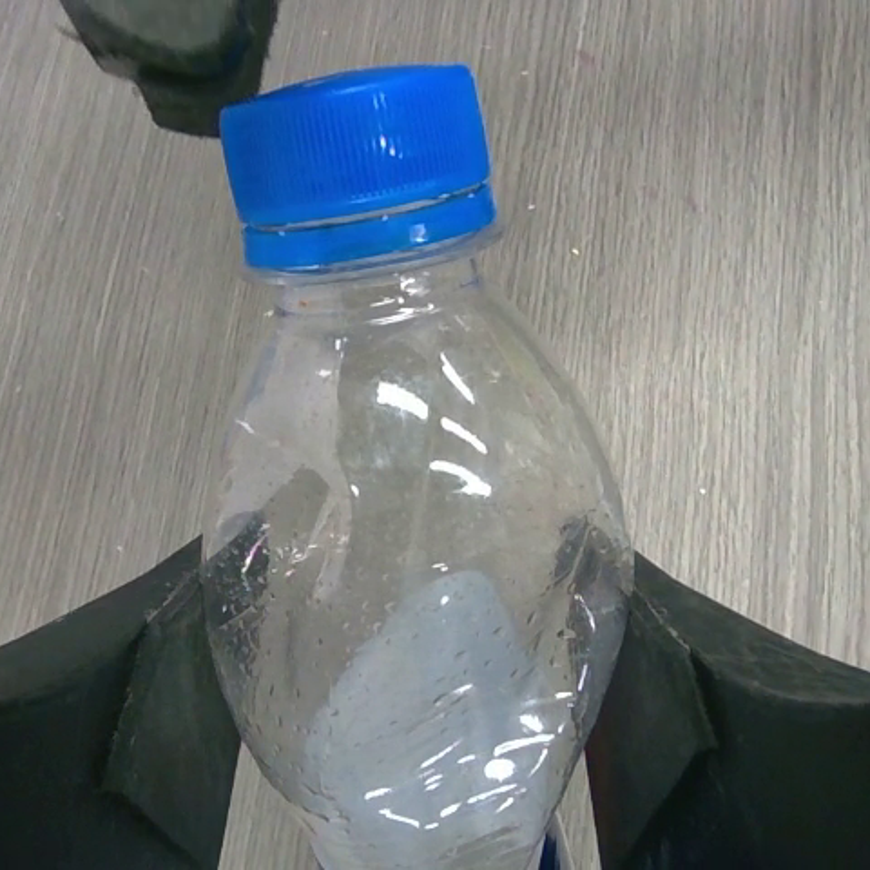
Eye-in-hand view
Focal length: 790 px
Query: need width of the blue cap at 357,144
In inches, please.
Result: 0.7 inches
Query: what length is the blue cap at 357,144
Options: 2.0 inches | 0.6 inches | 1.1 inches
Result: 1.1 inches
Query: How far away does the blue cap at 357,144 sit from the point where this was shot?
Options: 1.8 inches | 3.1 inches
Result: 3.1 inches
